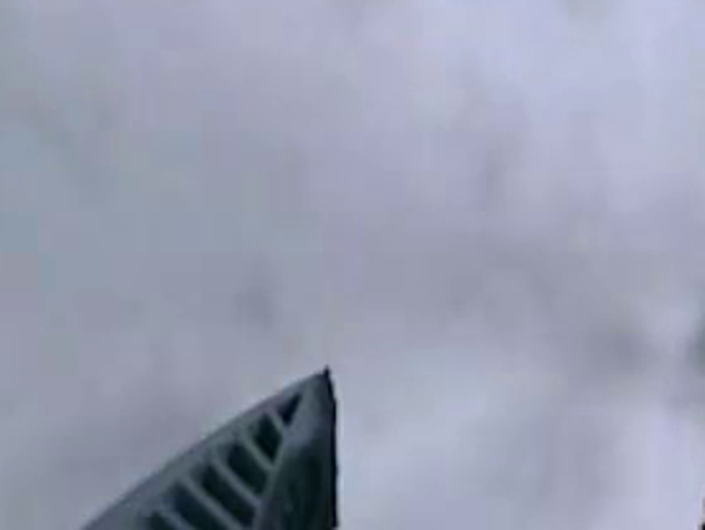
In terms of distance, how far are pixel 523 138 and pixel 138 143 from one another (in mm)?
47

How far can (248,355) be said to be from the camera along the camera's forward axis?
0.142m

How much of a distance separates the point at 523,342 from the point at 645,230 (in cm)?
2.0

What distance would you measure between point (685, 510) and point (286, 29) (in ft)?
0.248

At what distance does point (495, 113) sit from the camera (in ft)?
0.446

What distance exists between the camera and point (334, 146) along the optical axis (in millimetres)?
138

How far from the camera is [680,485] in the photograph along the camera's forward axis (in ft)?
0.456

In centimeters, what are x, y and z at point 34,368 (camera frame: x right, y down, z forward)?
(-3.9, 1.3, 14.5)

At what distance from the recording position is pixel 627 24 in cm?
13.3

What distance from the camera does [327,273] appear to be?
14.0cm

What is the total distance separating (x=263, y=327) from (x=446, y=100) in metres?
0.036

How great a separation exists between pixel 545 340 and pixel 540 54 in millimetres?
34

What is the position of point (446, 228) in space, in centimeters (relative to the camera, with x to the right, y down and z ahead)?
(1.1, -0.4, 13.8)

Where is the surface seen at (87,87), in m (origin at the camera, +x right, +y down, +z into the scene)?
(-0.032, -0.021, 0.140)

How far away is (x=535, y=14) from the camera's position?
0.134 m

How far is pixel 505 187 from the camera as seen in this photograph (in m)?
0.137

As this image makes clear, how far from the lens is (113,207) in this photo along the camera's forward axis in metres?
0.142
